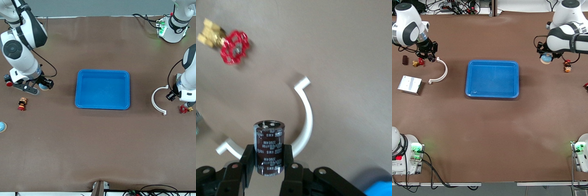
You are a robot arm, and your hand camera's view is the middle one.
> Which is farther away in this picture, the red valve located at x=232, y=46 or the dark electrolytic capacitor located at x=268, y=145?
the red valve
> Is the dark electrolytic capacitor located at x=268, y=145 small enough across to fit a 5 cm opening? Write 1 for yes and 0 for no.
1
> how long is the thing, the dark electrolytic capacitor located at x=268, y=145
5.3 cm
